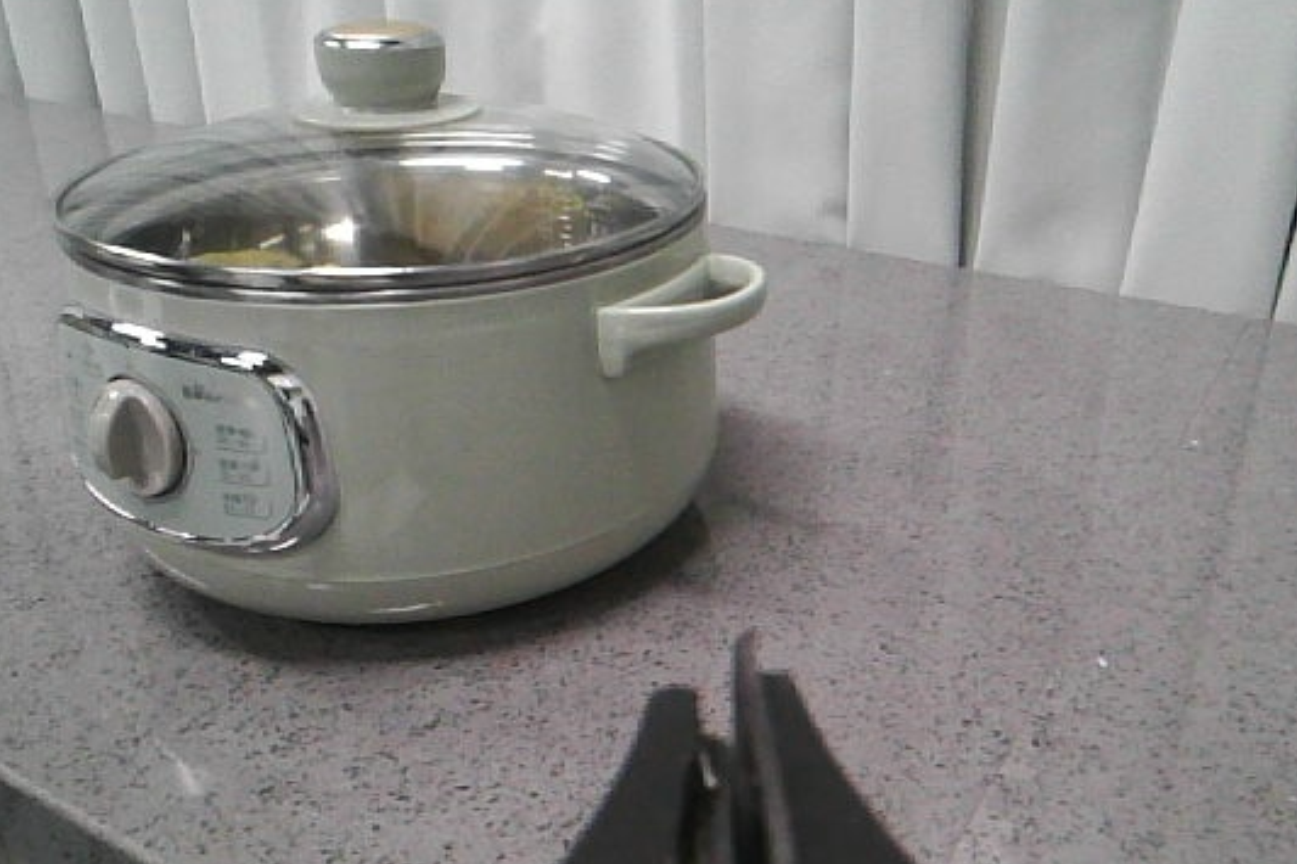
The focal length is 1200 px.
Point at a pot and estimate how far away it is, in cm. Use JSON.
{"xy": [388, 351], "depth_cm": 36.7}
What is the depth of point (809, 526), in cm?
50.9
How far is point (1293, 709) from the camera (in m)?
0.405
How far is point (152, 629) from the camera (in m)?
0.437
